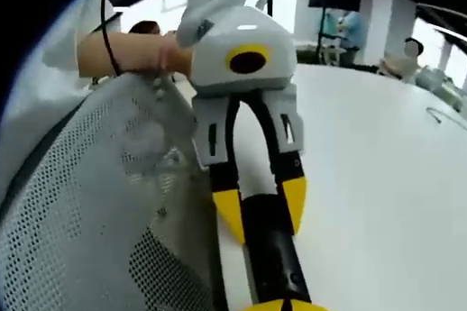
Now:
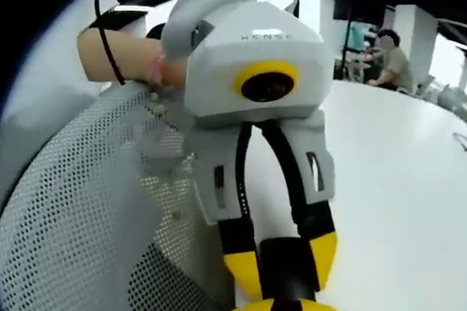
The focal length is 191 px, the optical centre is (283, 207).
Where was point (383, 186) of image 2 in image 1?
[357, 149]
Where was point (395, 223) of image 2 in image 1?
[370, 178]
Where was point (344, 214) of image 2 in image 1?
[323, 171]
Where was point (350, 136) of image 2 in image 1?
[325, 111]
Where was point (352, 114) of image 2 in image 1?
[327, 92]
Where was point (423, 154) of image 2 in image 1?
[396, 125]
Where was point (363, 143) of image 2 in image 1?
[338, 116]
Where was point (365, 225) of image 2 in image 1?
[342, 180]
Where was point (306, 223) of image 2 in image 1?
[286, 165]
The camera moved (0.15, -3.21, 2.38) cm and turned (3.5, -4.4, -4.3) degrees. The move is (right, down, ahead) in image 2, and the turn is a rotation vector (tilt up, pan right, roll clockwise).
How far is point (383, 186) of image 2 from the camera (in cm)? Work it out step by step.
In image 1: (357, 149)
Lens distortion: too large to triangulate
Depth by eye ~ 22.9 cm
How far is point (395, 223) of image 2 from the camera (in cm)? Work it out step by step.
In image 1: (370, 178)
Lens distortion: too large to triangulate
Depth by eye ~ 19.1 cm
